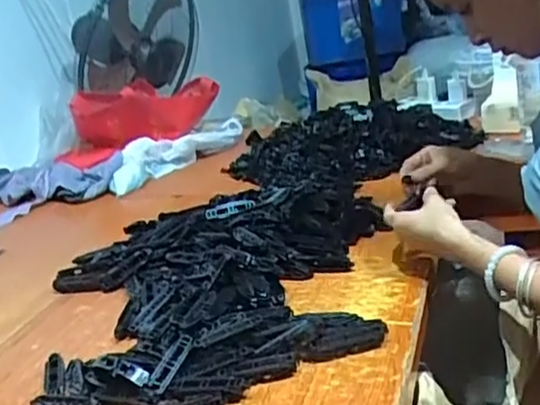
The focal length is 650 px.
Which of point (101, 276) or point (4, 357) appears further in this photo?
point (101, 276)

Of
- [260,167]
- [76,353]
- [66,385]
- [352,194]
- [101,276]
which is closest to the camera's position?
[66,385]

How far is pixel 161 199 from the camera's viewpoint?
3.949 feet

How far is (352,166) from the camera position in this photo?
1126mm

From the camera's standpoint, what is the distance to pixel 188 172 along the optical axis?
135.6cm

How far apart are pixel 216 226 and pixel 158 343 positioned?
0.846 ft

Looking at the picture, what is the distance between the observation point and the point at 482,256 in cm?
67.1

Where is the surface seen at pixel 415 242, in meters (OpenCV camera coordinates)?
(0.164, 0.045, 0.728)

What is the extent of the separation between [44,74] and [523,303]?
1276mm

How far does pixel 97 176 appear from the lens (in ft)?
4.275

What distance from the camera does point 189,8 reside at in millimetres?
1722

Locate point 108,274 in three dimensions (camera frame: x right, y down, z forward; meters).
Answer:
(-0.223, 0.099, 0.894)

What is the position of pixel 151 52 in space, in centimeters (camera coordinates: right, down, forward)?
(-29.0, -36.6, 158.2)

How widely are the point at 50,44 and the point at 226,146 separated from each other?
21.38 inches

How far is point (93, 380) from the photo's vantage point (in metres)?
0.646

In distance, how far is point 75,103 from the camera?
1357 millimetres

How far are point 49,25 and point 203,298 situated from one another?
1177mm

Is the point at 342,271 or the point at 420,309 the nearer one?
the point at 420,309

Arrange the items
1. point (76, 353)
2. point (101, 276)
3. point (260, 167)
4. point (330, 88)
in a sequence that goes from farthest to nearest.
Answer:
point (330, 88)
point (260, 167)
point (101, 276)
point (76, 353)

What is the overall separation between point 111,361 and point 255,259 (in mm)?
221

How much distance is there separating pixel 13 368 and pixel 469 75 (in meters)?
0.994

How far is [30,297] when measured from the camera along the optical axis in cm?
88.4

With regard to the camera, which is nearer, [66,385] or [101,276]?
[66,385]
